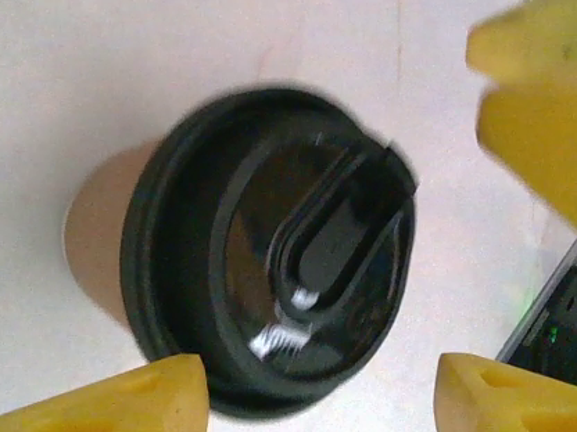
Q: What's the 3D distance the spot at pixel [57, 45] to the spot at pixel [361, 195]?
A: roughly 12.5cm
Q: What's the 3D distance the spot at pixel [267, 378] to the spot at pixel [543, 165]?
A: roughly 7.8cm
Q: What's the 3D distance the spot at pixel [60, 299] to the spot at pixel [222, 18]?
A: roughly 13.4cm
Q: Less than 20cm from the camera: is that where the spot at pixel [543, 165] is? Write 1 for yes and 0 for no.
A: 1
